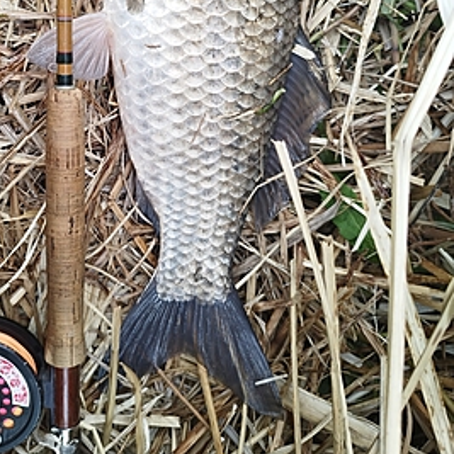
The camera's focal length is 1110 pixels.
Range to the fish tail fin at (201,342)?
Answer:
About 64.9 cm.
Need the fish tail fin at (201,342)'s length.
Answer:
Estimated 9.6 cm.
